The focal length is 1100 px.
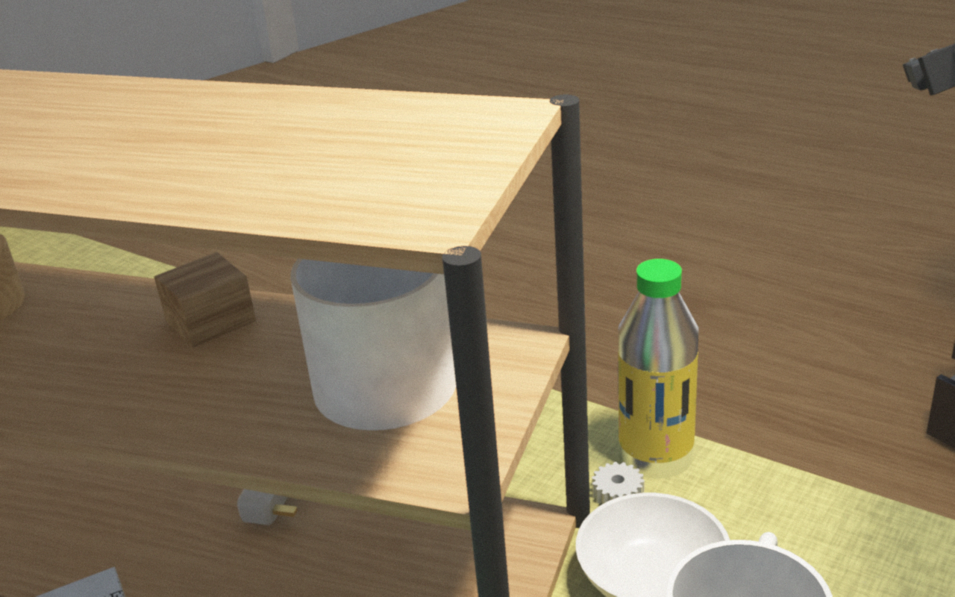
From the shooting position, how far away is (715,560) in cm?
62.1

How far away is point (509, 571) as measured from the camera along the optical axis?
2.369ft

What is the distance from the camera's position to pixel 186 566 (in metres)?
0.75

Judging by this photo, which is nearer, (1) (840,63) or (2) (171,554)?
(2) (171,554)

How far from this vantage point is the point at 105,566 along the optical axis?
0.75m

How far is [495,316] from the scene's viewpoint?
84.32 inches

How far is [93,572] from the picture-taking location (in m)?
0.75

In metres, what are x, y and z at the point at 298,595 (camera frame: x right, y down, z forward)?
(-0.117, 0.195, 0.718)

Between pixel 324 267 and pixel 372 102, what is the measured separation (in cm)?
9.9

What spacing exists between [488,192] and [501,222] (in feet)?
6.41

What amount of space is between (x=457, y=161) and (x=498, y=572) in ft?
0.69

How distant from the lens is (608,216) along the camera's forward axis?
96.62 inches

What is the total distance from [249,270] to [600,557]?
1.75m

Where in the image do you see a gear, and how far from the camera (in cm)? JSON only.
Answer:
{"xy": [616, 482], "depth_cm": 79.4}

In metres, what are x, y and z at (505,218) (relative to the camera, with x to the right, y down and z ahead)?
(0.063, -0.182, 2.485)

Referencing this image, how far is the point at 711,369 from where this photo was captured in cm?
194.4

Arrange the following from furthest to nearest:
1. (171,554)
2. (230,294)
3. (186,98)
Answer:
(171,554)
(230,294)
(186,98)

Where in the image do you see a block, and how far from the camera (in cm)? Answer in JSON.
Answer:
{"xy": [205, 298], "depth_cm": 69.1}

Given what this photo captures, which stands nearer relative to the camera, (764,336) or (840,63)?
(764,336)
